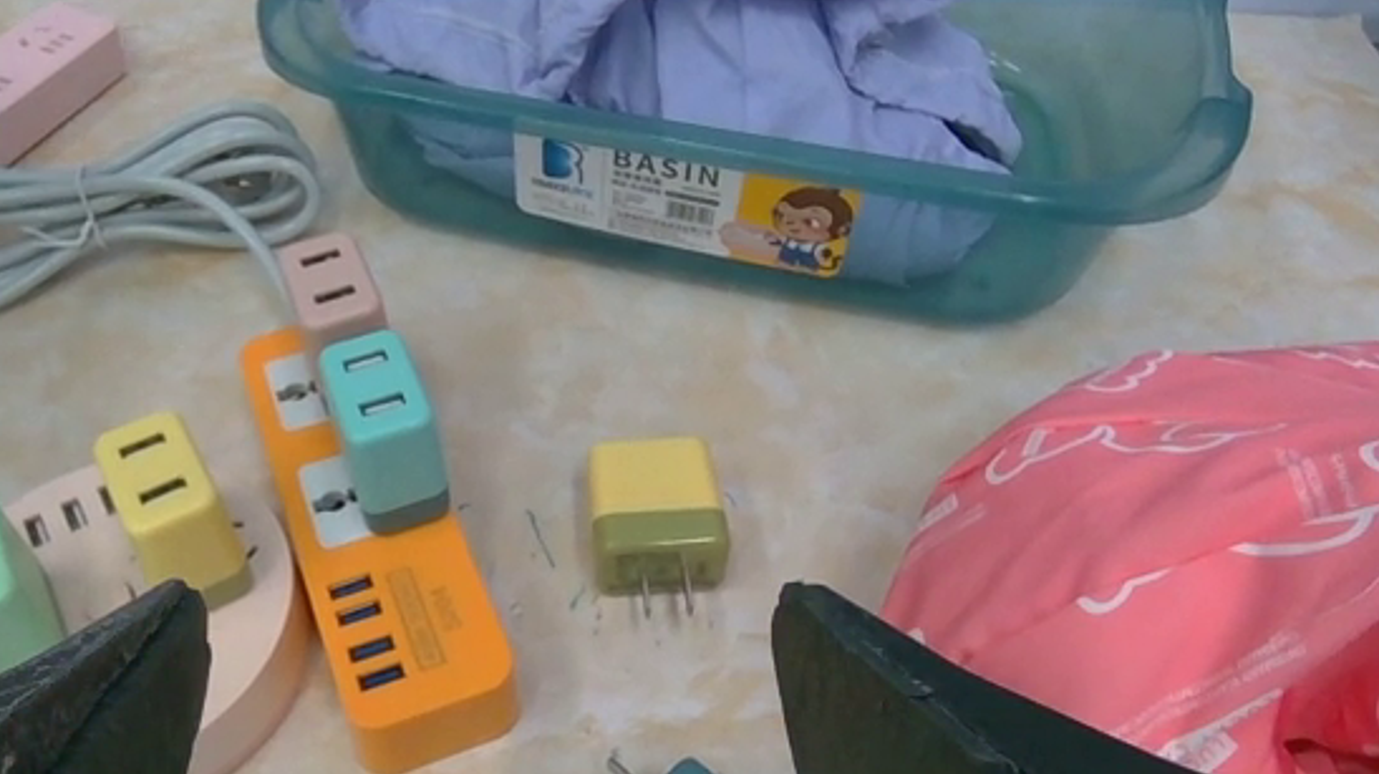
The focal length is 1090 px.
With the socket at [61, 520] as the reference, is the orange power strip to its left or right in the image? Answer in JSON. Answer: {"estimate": "right"}
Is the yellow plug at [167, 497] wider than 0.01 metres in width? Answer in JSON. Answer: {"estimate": true}
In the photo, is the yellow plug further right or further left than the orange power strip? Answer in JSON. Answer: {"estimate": "left"}
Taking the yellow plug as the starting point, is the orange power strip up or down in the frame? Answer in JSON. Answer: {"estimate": "down"}
